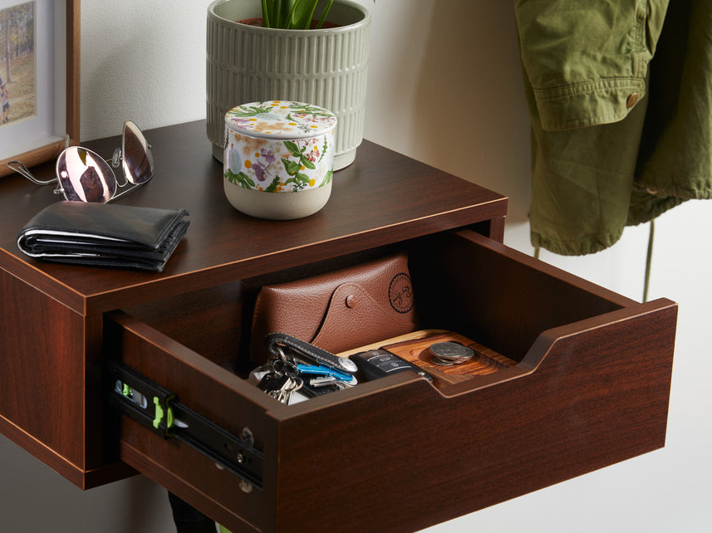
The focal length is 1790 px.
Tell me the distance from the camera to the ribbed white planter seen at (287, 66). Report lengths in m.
1.5

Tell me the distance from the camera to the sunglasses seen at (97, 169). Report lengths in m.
1.4

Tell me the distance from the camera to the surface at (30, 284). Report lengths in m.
1.3

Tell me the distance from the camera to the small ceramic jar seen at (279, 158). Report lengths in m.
1.4

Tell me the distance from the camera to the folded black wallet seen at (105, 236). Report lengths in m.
1.3

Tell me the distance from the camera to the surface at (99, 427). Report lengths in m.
1.3

